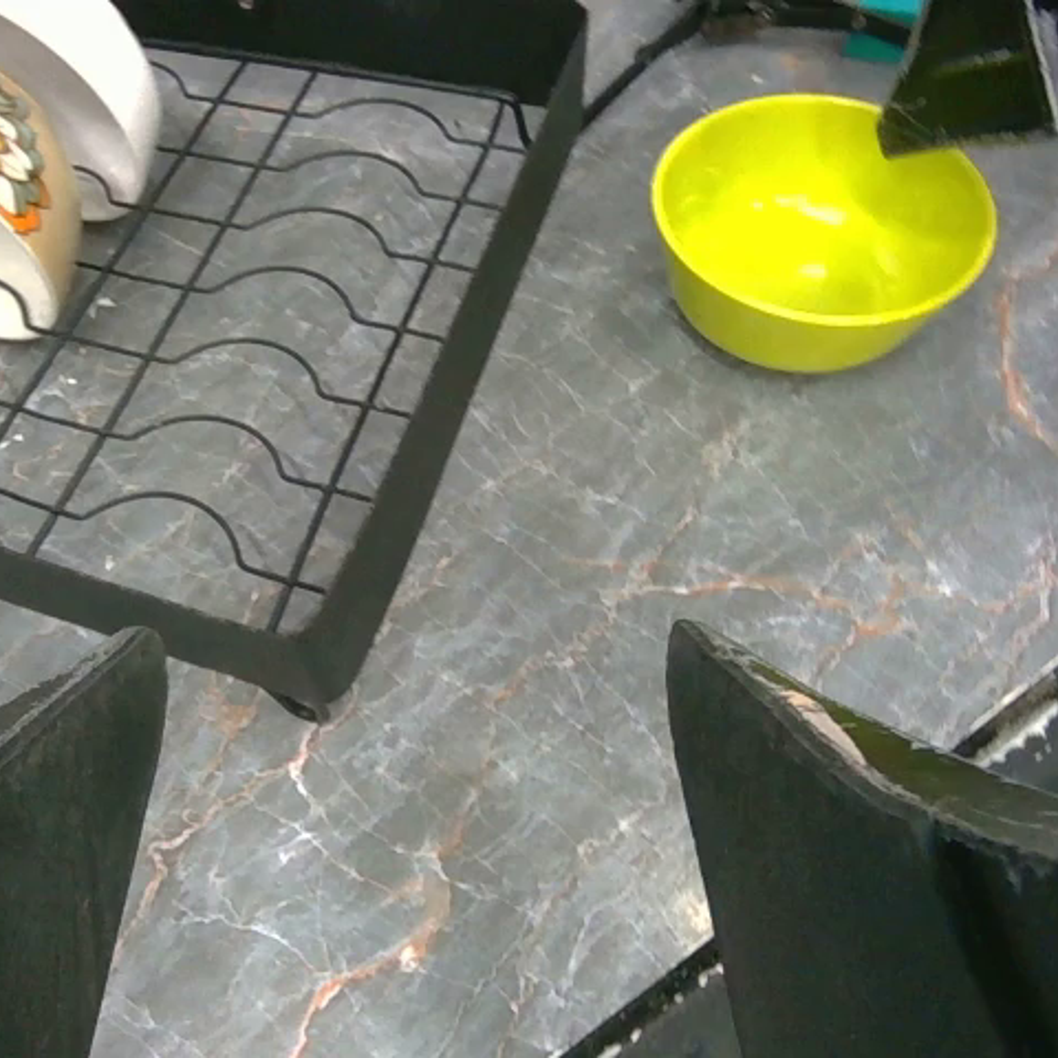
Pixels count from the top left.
I need the width of the lime green bowl. [cm] No need to be exact. Return JSON.

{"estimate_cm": 11}

